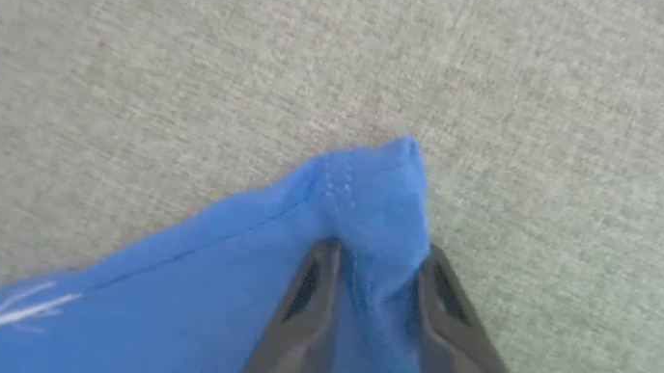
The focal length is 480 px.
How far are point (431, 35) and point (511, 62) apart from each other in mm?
18

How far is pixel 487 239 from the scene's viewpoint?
0.096 metres

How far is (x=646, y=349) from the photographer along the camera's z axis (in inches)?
3.65

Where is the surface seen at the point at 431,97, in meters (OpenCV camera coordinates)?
(0.021, -0.019, 0.100)

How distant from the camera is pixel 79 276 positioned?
96 millimetres

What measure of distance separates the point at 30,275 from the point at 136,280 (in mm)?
23

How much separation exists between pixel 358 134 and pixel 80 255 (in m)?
0.062

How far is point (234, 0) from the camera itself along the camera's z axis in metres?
0.104

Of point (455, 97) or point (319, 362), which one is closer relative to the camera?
point (319, 362)

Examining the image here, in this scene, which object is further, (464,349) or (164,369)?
(164,369)

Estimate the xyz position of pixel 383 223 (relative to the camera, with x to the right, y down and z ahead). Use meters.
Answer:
(0.010, 0.007, 0.092)

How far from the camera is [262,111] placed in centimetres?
10.1

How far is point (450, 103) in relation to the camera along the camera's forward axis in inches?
3.93

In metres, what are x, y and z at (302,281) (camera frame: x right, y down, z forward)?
(-0.005, 0.017, 0.086)

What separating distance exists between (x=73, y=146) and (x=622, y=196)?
0.114 metres

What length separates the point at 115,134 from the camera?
0.331 feet

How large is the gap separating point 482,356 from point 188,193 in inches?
2.53

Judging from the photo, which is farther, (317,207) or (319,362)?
(317,207)

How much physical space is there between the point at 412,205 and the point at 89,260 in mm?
66

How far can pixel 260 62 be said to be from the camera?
0.102 meters

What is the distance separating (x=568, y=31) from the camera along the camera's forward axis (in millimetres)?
102
